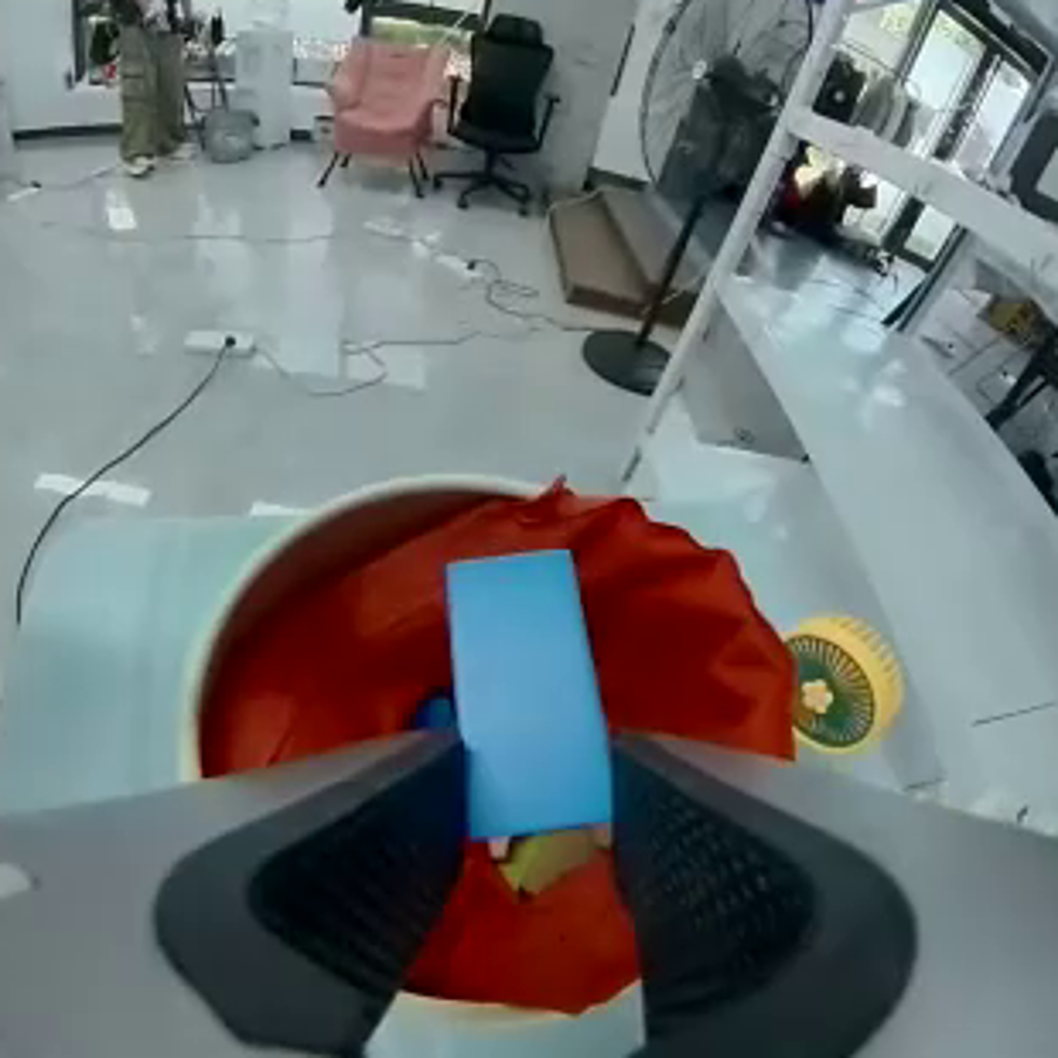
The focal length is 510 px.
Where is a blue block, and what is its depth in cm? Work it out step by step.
Location: (527, 680)
Edges: (452, 704), (597, 685)
Span in pixels = sqrt((597 - 452)^2 + (704 - 685)^2) = 146 px
Real span: about 3.3 cm
Depth = focal length * real span / span in pixels = 510 * 3.3 / 146 = 11.5 cm
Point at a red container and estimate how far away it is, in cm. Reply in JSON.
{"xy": [315, 646], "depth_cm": 17.2}
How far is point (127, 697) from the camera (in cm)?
24.9
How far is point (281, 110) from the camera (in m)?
2.910
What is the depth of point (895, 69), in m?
3.068
